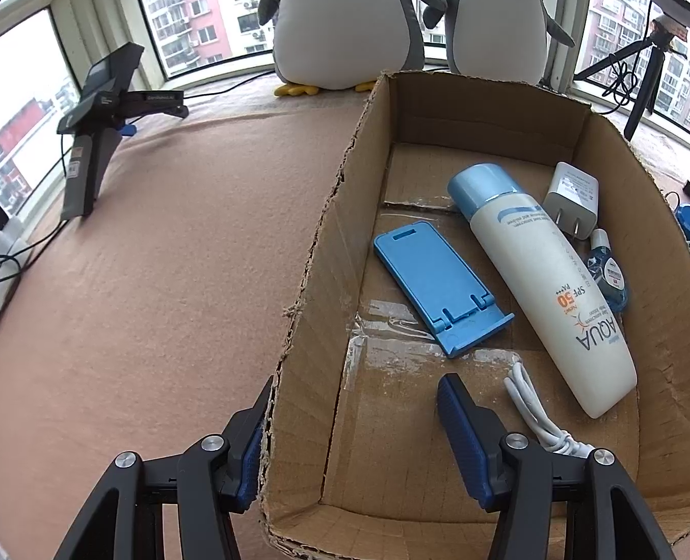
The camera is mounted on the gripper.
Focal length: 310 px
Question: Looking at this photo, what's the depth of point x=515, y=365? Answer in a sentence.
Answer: Point x=515, y=365 is at a depth of 109 mm.

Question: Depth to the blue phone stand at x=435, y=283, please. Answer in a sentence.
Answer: From the viewpoint of this photo, the blue phone stand at x=435, y=283 is 145 mm away.

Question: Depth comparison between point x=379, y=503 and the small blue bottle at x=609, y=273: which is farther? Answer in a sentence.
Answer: Out of point x=379, y=503 and the small blue bottle at x=609, y=273, the one further from the camera is the small blue bottle at x=609, y=273.

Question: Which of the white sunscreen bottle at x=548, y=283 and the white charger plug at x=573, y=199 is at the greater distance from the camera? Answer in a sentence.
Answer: In terms of distance to the camera, between the white sunscreen bottle at x=548, y=283 and the white charger plug at x=573, y=199 the larger belongs to the white charger plug.

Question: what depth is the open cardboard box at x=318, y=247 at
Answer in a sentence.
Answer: The estimated depth of the open cardboard box at x=318, y=247 from the camera is 96 mm.

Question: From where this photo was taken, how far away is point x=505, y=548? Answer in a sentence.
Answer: Point x=505, y=548 is at a depth of 37 mm.

